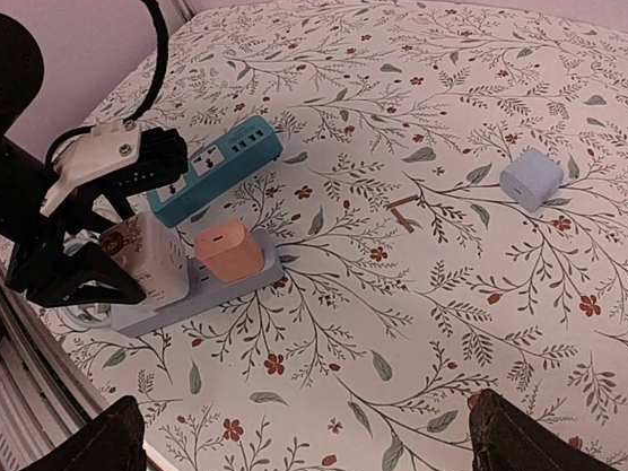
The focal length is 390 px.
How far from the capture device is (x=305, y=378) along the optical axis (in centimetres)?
27.9

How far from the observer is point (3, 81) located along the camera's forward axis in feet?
0.398

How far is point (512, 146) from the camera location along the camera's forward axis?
1.106 ft

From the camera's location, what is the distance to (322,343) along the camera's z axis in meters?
0.291

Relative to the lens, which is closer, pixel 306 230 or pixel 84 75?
pixel 306 230

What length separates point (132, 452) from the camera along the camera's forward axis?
8.4cm

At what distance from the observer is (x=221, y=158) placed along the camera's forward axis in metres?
0.398

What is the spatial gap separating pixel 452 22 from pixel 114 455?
60.2 centimetres

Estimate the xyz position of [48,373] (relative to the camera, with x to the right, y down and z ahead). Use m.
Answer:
(-0.300, 0.160, 0.346)

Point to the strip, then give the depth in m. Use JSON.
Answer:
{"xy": [205, 296], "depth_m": 0.317}

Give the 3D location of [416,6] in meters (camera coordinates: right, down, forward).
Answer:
(0.168, -0.368, 0.532)

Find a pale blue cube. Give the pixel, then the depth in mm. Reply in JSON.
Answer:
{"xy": [530, 179], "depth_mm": 283}

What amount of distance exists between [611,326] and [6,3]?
96.9 centimetres

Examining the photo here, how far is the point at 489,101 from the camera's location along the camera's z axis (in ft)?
1.235

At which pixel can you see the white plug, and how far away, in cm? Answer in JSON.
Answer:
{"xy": [148, 259], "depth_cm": 25.7}

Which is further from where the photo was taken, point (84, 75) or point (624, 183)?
point (84, 75)

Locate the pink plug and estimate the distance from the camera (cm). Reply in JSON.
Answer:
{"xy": [228, 250], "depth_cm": 27.9}

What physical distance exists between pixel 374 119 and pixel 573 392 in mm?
330

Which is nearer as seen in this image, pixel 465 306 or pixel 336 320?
pixel 465 306

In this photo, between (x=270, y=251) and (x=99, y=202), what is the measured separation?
9.04 inches

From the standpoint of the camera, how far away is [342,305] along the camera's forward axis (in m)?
0.303
